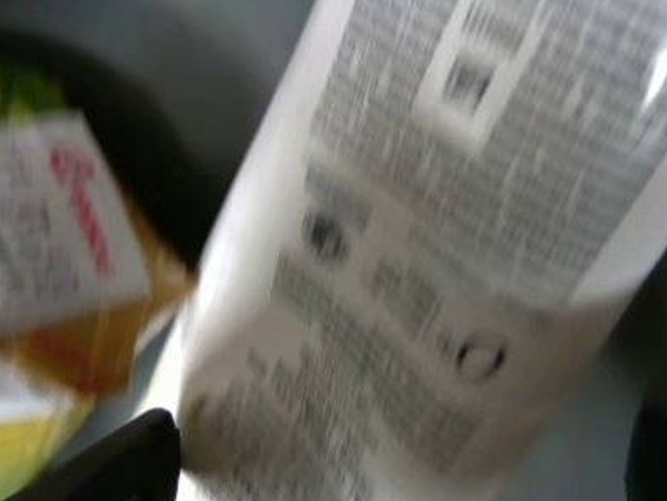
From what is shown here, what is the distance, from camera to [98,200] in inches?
3.51

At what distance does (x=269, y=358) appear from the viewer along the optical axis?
0.082 m

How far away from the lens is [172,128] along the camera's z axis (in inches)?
4.24

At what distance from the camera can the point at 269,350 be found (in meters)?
0.082

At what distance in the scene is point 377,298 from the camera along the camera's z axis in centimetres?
6.7

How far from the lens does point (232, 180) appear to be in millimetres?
105

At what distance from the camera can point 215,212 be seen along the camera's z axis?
0.108 m

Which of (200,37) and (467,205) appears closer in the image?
(467,205)

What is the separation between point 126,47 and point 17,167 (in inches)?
1.35

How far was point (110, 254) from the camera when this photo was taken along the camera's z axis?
8.8cm

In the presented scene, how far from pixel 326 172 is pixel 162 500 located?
0.211 ft

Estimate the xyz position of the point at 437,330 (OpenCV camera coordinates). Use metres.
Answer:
(0.012, 0.009, 0.062)

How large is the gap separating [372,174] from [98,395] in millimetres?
60

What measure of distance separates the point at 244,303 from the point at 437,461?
0.036m

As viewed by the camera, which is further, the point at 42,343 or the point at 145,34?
the point at 145,34

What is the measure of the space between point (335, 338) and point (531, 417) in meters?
0.027

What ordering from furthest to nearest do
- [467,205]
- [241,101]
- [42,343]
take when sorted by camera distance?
[241,101], [42,343], [467,205]

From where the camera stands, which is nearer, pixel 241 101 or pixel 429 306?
pixel 429 306

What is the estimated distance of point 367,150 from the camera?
62mm

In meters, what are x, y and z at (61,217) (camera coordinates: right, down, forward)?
(-0.040, -0.005, 0.085)

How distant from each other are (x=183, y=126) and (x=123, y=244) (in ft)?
0.094

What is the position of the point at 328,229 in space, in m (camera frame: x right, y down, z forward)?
(0.000, -0.003, 0.070)

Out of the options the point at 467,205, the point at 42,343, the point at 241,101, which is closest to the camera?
the point at 467,205
